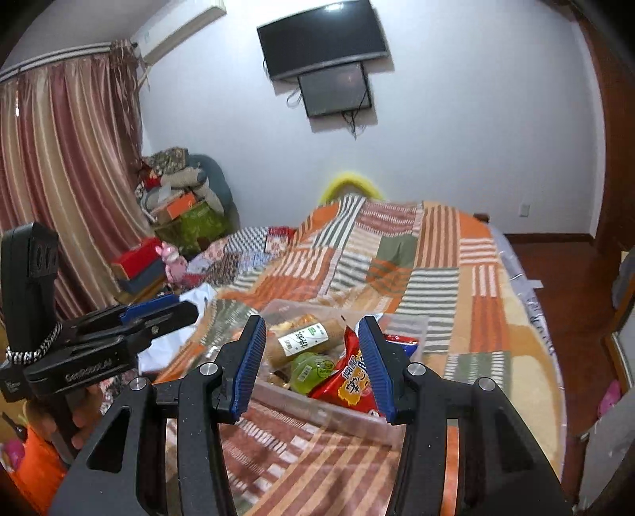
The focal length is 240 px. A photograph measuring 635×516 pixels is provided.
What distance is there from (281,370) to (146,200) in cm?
190.7

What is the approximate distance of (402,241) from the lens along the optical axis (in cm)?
63.2

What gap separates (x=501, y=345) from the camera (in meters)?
0.264

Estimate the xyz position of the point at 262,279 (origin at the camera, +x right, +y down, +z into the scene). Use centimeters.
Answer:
(-13.0, 4.3, 66.2)

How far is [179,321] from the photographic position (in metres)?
0.155

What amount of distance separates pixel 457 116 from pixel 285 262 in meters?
1.324

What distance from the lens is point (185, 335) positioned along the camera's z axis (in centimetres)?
68.2

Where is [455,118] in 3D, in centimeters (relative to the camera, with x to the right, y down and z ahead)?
(85.2, -85.6, 107.2)

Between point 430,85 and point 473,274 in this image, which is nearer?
point 473,274

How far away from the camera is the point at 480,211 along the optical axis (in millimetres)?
1337

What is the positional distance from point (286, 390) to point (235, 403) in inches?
8.13

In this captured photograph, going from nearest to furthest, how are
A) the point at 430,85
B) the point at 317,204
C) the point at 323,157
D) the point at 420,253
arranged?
the point at 420,253 → the point at 430,85 → the point at 323,157 → the point at 317,204

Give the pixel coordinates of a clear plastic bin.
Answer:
[349,420]

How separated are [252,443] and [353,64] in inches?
61.89

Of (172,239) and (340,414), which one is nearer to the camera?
(340,414)

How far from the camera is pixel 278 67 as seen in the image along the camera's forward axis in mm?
1124

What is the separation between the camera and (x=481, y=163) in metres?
1.166

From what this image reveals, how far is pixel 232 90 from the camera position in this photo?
132.7cm
